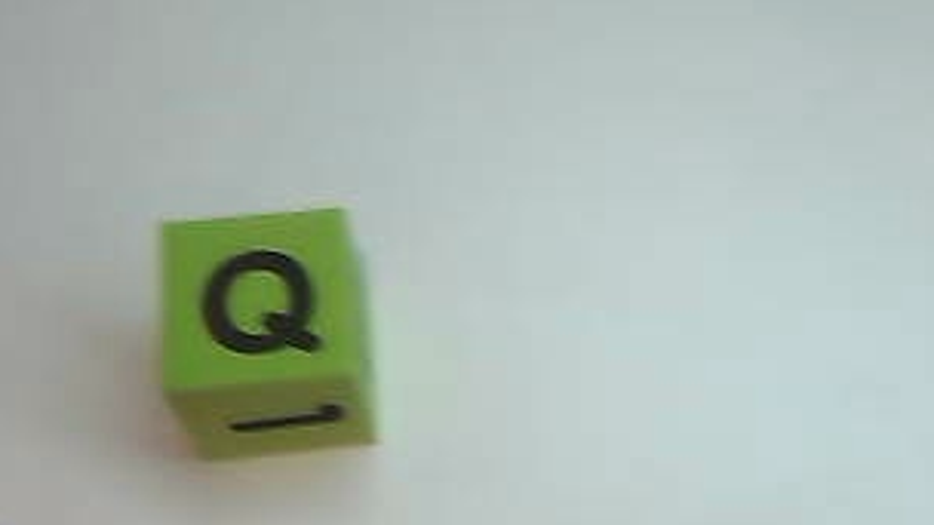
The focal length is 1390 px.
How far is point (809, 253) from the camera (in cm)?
44.8
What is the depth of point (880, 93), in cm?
47.3
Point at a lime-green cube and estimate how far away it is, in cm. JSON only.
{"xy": [268, 373], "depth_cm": 36.8}
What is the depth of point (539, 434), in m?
0.420
